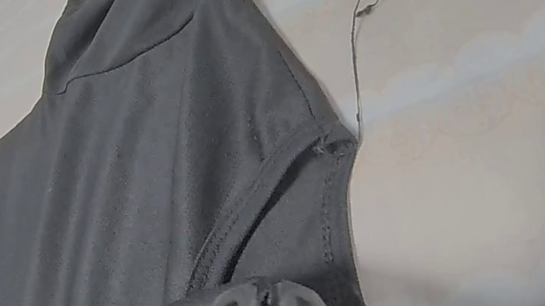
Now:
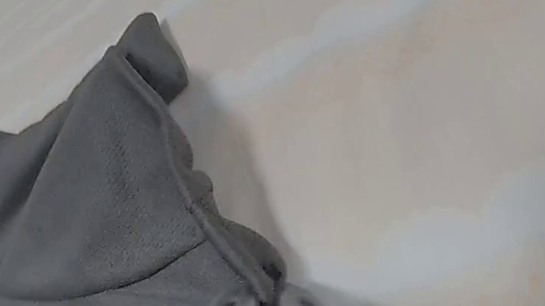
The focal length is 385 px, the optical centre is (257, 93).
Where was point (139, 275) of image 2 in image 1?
[179, 26]
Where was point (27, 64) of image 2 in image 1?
out of view
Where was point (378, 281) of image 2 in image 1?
out of view
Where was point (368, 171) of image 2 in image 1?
out of view
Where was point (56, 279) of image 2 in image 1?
[127, 46]
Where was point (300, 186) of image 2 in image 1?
out of view
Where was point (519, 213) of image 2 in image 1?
out of view
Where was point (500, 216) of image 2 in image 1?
out of view
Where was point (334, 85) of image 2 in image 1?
out of view
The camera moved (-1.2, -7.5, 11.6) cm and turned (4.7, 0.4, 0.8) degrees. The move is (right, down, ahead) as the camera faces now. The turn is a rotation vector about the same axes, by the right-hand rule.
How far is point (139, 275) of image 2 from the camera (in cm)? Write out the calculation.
Match in image 1: (179, 26)
Lens distortion: too large to triangulate
Depth: about 10.7 cm
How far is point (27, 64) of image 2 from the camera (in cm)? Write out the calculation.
Match in image 1: out of view, so can't triangulate
Depth: about 29.2 cm
